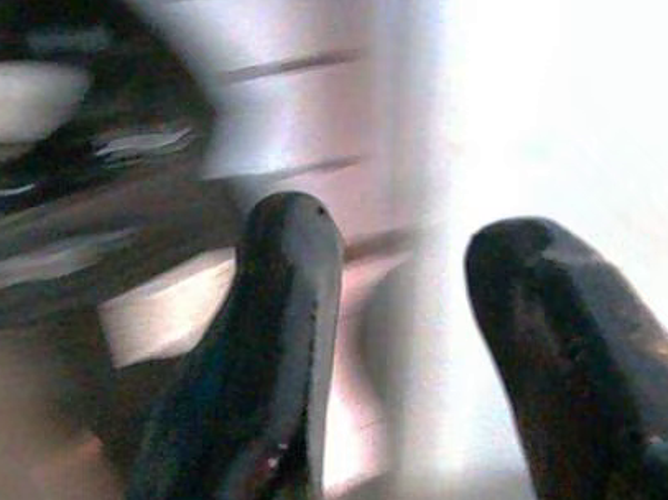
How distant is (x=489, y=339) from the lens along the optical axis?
0.289 ft

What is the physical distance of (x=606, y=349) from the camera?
65 mm

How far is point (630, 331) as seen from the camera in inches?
2.64

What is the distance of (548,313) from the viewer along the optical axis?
0.073 m
